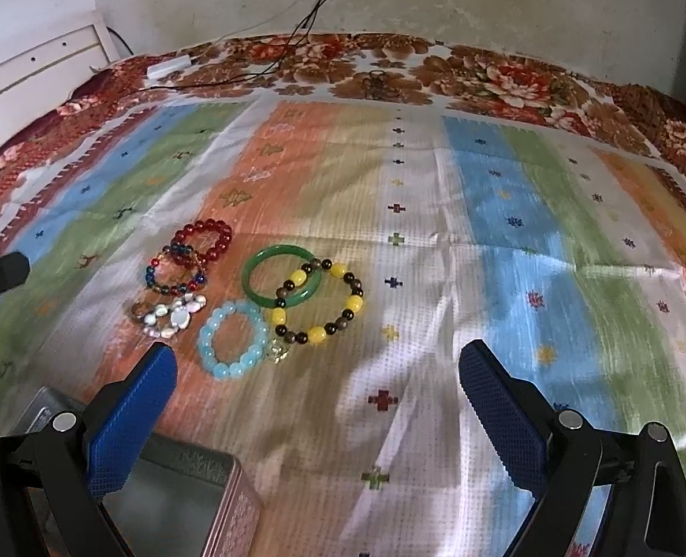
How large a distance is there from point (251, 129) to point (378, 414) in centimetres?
50.8

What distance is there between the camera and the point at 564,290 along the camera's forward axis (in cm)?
31.1

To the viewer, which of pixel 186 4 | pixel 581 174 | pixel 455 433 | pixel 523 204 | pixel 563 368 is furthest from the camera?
pixel 186 4

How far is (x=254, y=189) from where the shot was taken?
42.6 centimetres

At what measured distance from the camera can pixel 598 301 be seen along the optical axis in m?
0.298

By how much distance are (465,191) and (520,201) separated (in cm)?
7.8

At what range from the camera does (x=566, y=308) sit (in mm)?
294

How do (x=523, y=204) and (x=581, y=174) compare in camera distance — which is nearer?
(x=523, y=204)

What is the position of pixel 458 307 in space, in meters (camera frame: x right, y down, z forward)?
(0.100, 0.026, 0.296)

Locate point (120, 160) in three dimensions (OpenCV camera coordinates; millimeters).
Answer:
(-381, -198, 497)

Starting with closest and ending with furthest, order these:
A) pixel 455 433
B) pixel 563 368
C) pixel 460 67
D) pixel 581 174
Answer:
pixel 455 433, pixel 563 368, pixel 581 174, pixel 460 67

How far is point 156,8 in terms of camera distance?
0.816m

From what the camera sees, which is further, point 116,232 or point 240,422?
point 116,232

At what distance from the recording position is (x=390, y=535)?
0.533 ft

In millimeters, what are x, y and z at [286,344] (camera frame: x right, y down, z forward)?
(-44, 52, 272)

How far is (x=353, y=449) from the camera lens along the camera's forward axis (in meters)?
0.208

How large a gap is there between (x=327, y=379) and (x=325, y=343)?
3.2cm

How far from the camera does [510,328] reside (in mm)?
281

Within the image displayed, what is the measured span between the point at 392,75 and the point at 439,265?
629 millimetres

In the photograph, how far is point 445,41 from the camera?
81.6 cm

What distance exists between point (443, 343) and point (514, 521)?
0.151 meters

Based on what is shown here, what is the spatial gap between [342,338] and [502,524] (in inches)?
7.28

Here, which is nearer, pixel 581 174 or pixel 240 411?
pixel 240 411
